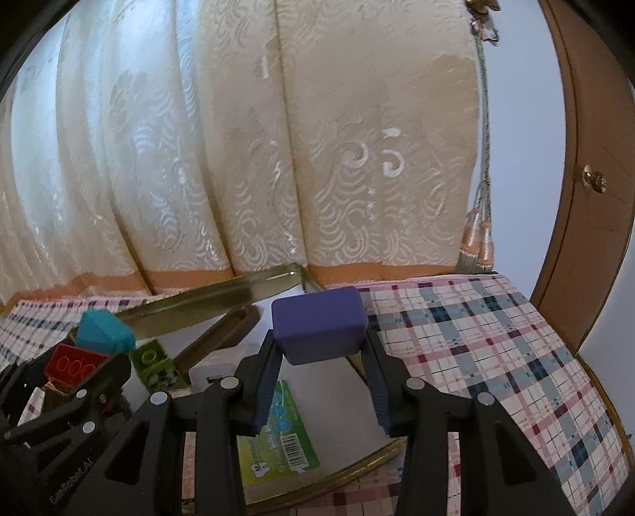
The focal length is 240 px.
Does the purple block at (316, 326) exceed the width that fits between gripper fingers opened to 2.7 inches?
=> nope
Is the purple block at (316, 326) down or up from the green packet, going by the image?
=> up
